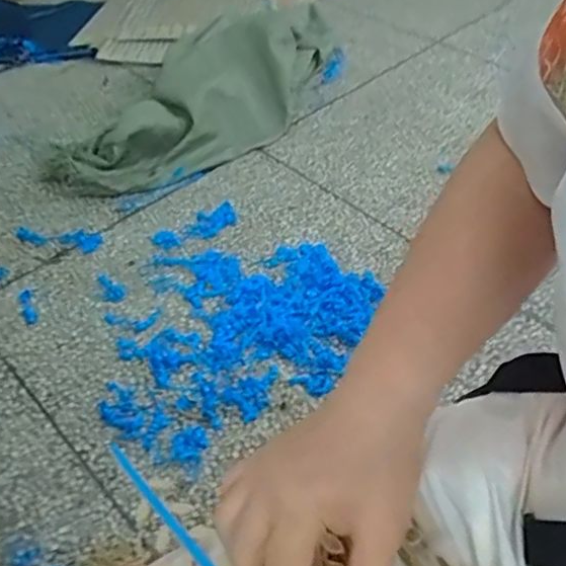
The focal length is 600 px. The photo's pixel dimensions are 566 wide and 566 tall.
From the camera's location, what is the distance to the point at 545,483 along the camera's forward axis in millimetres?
319

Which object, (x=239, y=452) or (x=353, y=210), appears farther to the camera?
(x=353, y=210)

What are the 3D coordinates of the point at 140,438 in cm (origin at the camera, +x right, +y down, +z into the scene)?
(-25.0, 27.3, 106.1)

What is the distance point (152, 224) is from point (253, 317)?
15.10 inches

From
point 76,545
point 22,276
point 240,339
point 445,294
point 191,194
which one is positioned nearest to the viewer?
point 445,294

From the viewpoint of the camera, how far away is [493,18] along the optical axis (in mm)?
2006

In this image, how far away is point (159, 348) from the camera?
1.181m

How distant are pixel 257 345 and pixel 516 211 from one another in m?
0.866

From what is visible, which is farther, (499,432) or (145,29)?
(145,29)

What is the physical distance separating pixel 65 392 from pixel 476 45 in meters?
1.602

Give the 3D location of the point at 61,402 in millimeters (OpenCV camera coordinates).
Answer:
(-411, 221, 1122)

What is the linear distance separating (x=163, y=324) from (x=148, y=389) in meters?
0.150

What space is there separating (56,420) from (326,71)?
1.255 m

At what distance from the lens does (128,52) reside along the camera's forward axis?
1.940 m

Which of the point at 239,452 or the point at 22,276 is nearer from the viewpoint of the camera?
the point at 239,452

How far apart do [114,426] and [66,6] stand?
6.339 feet

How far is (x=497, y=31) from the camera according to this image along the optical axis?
1929 millimetres

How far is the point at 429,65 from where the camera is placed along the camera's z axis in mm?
1825

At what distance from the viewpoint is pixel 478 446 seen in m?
0.349

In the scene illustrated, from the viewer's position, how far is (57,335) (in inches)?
48.20

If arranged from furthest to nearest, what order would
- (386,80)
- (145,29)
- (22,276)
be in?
(145,29) → (386,80) → (22,276)

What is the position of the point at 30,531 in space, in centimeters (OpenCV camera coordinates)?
(-40.1, 39.4, 96.6)

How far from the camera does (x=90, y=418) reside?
1.095 meters
